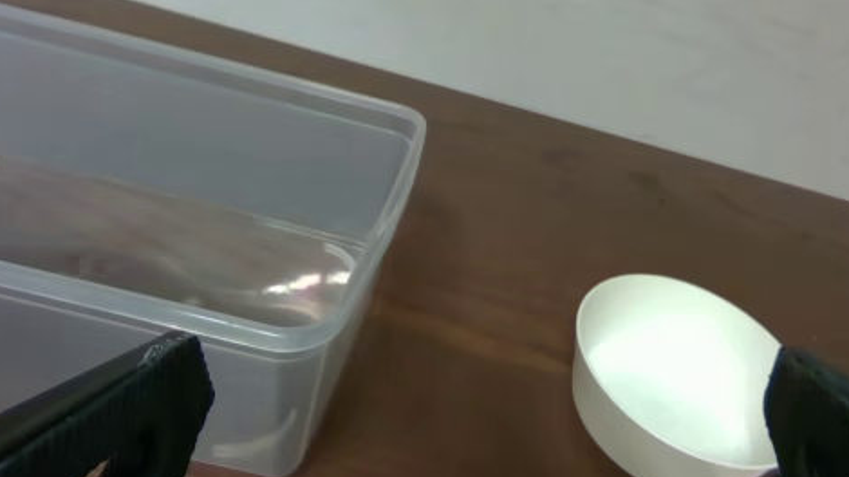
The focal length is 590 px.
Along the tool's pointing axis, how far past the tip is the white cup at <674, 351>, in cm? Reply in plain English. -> The fingertips would come level with the white cup at <674, 351> after a forward move of 20.2 cm.
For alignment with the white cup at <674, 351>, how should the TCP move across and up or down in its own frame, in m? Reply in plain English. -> In gripper coordinates, pointing the fingers straight at the white cup at <674, 351> calls for a shift of 0.115 m right and 0.169 m down.
